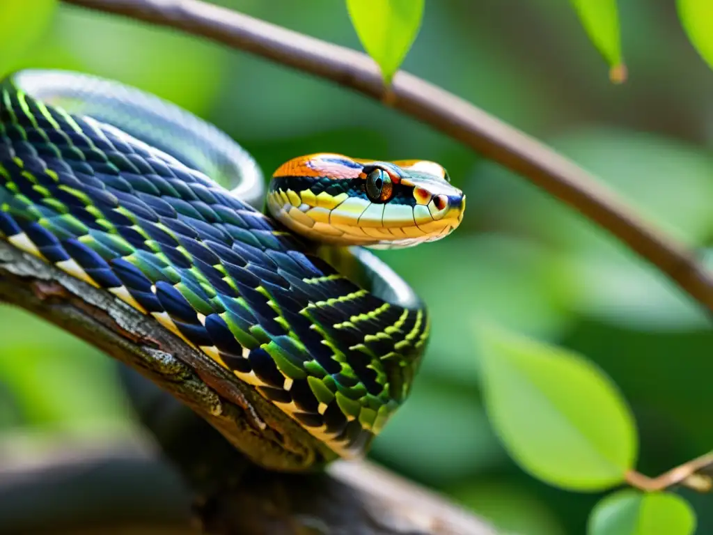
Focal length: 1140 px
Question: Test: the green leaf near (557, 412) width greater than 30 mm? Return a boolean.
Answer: False

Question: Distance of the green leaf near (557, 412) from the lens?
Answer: 159 mm.

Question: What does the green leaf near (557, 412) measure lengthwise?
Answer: 29 mm.

